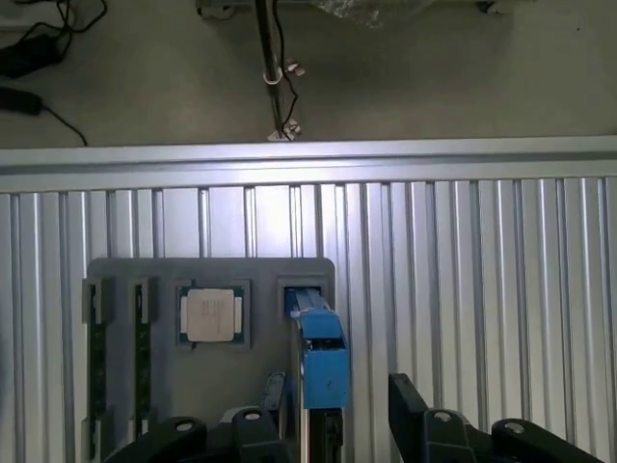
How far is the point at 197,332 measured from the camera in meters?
0.30

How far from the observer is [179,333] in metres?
0.30

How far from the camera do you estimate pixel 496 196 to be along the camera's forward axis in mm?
338

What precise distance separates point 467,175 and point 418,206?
2.06 inches

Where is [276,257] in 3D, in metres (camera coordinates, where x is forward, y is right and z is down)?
(0.326, -0.027, 0.018)

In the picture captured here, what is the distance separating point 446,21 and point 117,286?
4.331 ft

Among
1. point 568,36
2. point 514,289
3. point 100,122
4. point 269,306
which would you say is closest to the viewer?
point 269,306

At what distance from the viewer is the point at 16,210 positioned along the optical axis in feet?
1.04

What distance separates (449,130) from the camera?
1202mm

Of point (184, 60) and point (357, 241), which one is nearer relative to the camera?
point (357, 241)

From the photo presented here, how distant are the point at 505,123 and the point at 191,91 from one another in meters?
1.00

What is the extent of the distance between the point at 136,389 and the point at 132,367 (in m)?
0.02

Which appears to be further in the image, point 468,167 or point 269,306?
point 468,167

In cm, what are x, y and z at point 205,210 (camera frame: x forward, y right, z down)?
(32.7, -8.8, -2.2)

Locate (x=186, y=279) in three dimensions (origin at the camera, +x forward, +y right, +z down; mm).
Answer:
(310, -99, 35)

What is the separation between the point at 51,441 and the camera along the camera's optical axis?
1.028 ft

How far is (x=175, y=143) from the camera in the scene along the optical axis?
117.1 cm

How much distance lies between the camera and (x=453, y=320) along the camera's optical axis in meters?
0.33

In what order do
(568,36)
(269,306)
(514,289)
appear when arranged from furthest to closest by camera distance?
(568,36) → (514,289) → (269,306)

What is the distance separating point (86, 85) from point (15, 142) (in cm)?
27.2

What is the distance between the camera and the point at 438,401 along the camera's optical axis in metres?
0.33

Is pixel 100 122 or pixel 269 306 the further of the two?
pixel 100 122

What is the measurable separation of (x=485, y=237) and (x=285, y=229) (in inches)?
6.96
